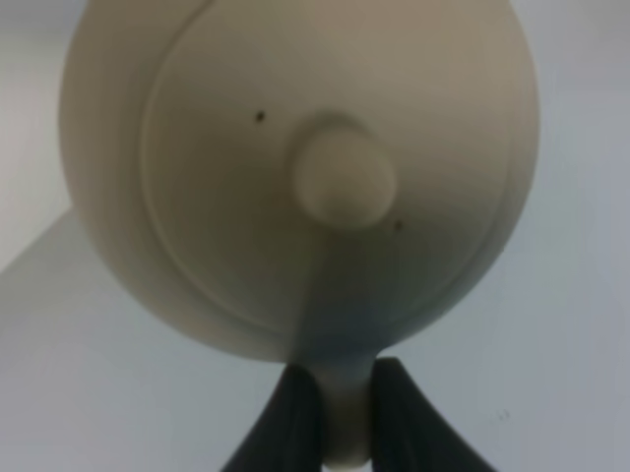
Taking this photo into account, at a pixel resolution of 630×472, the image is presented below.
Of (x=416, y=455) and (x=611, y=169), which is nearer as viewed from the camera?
(x=416, y=455)

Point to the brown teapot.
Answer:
[296,167]

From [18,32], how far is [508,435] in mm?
275

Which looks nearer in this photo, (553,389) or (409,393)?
(409,393)

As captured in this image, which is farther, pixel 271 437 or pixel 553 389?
pixel 553 389

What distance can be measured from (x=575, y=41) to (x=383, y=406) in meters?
0.201

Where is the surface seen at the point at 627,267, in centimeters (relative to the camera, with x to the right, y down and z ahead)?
(13.8, 1.2, 26.2)

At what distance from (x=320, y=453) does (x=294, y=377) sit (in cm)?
1.4

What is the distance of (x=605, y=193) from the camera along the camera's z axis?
256 millimetres

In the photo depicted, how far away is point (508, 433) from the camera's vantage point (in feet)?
0.975

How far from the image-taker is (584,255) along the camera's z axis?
26.6 centimetres

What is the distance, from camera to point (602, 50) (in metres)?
0.240

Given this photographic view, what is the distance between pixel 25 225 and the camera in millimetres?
319

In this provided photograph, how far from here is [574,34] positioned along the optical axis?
0.240 metres

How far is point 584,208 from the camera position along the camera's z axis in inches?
10.26

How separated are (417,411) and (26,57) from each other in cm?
19.2

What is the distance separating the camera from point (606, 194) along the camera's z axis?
10.07 inches

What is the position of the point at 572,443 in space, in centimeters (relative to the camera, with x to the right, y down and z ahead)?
(12.5, 9.8, 28.8)
